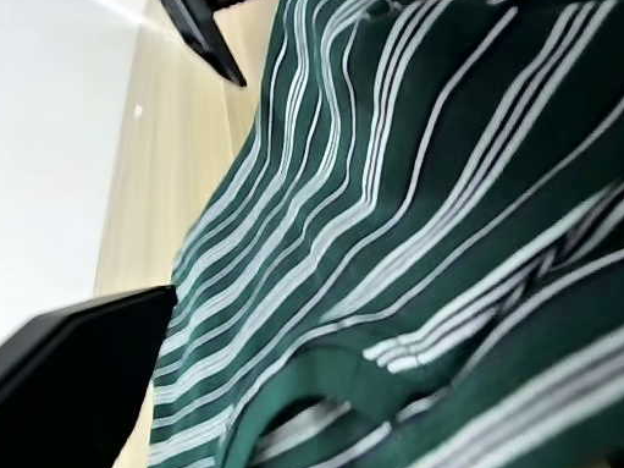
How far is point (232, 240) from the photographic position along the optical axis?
274 millimetres

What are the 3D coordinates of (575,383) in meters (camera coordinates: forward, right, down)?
(0.068, 0.052, 0.029)

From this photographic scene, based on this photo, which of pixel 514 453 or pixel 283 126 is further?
pixel 283 126

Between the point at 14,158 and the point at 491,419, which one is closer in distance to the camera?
the point at 491,419

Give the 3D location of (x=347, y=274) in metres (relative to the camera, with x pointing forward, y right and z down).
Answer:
(0.164, 0.016, 0.018)

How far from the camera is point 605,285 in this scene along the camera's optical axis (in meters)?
0.073

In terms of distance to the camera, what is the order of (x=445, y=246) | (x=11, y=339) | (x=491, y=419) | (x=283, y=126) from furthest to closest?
1. (x=283, y=126)
2. (x=445, y=246)
3. (x=491, y=419)
4. (x=11, y=339)

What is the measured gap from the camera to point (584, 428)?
64 millimetres

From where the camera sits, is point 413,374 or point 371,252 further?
point 371,252

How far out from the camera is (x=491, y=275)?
0.372 feet

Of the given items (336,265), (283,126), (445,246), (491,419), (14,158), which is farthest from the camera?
(14,158)

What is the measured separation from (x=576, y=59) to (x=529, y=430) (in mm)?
97

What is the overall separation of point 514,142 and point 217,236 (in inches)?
8.89

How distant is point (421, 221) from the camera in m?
0.139

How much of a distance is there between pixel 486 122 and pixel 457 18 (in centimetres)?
3.7

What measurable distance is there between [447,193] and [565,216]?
0.038 m

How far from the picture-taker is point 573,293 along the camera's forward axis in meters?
0.077

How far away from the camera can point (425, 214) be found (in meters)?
0.139

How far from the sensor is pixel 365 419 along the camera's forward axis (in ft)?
0.392

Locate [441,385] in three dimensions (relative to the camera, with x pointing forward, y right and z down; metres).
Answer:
(0.108, 0.040, 0.047)

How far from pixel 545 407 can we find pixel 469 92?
9.9cm

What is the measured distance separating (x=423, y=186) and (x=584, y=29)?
61 mm

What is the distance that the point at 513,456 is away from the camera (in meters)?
0.083
